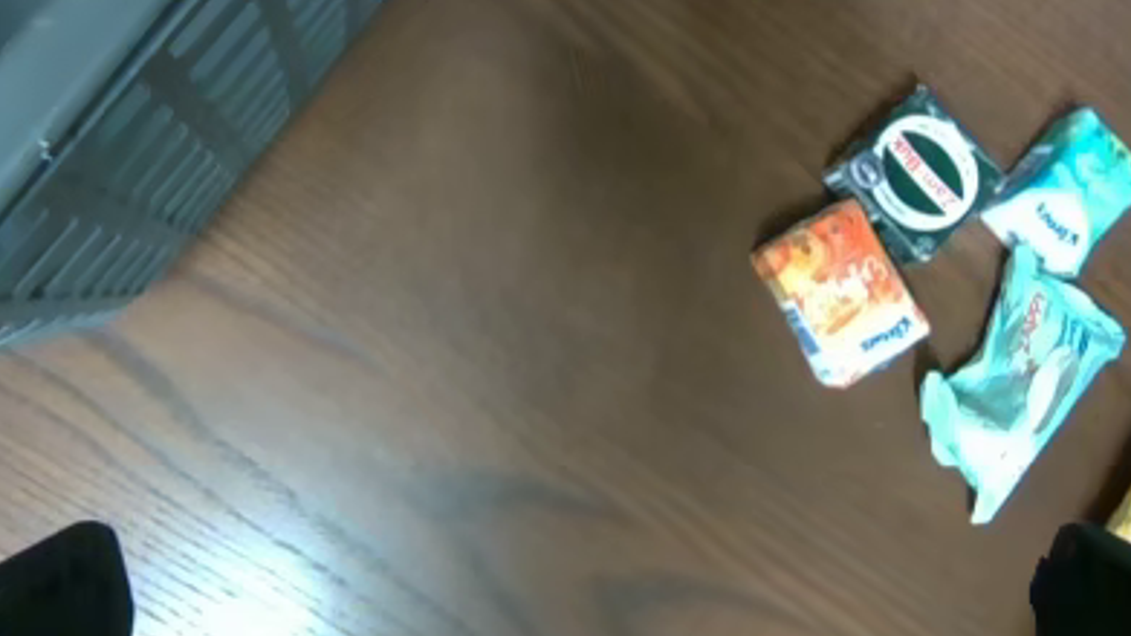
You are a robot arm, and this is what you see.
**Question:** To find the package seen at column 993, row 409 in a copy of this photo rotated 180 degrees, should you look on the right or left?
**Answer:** left

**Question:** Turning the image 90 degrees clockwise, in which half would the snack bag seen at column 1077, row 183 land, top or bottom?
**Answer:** bottom

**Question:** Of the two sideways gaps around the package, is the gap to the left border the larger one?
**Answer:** yes

